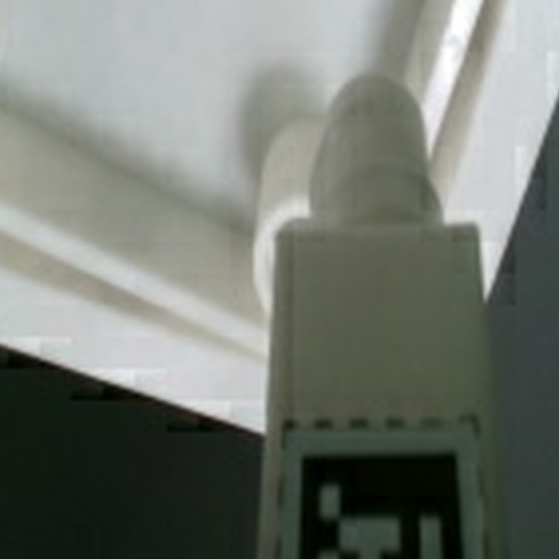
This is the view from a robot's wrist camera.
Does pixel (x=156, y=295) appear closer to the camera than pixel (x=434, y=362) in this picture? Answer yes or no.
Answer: No
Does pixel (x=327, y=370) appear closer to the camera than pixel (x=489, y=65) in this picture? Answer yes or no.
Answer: Yes
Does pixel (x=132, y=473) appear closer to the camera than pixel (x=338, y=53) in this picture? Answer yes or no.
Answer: No
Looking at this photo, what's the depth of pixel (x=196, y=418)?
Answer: 26.6 cm
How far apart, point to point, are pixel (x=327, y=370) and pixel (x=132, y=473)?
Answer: 21.8 cm
